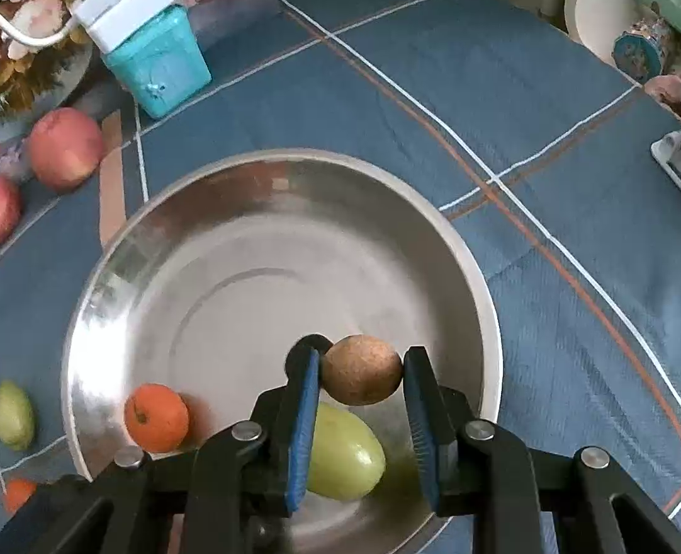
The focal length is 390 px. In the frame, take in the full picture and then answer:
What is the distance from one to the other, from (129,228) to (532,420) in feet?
0.788

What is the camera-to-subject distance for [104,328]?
20.0cm

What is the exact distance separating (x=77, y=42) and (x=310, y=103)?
26.0 centimetres

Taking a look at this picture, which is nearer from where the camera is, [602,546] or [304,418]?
[602,546]

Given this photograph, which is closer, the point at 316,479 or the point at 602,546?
the point at 602,546

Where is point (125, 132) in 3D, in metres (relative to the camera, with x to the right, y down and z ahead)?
(-0.206, -0.134, 0.306)

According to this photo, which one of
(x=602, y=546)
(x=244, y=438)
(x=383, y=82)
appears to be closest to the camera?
(x=602, y=546)

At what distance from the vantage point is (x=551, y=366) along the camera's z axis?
0.526 ft

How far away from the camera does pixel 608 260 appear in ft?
0.569

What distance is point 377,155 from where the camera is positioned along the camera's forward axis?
9.02 inches

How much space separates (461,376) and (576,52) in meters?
0.295

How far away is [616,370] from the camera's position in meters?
0.150

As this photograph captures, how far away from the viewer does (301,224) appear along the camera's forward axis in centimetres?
21.6

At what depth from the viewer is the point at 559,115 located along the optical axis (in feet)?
0.720

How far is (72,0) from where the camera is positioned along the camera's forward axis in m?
0.227

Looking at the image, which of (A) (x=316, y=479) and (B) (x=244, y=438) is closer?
(B) (x=244, y=438)

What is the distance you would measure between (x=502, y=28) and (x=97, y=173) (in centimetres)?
38.6

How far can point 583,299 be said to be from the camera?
169 millimetres

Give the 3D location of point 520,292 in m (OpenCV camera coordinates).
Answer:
(0.090, 0.008, 0.179)

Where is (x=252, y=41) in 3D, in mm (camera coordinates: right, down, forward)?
(-90, -231, 325)

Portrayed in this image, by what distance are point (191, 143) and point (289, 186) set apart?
11.7cm

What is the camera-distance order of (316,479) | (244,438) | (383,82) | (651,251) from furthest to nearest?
(383,82) → (651,251) → (316,479) → (244,438)

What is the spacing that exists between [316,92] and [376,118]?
5.8cm
